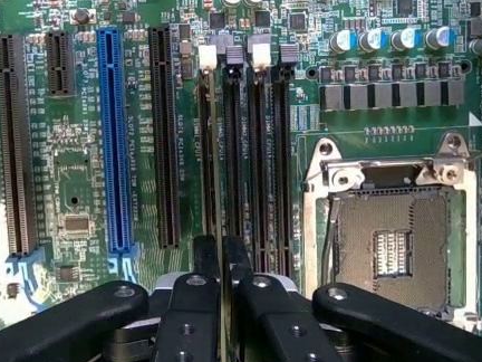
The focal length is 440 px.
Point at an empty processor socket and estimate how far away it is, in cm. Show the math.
Location: (391, 243)
Edges: (302, 215), (476, 249)
Apparent size = sqrt((476 - 302)^2 + (249 - 215)^2) = 177 px
Real size ≈ 8.0 cm
Depth = focal length * real size / apparent size = 440 * 8.0 / 177 = 19.9 cm
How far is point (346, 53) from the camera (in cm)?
18.6
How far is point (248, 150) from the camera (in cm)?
18.6
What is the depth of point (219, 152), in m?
0.180
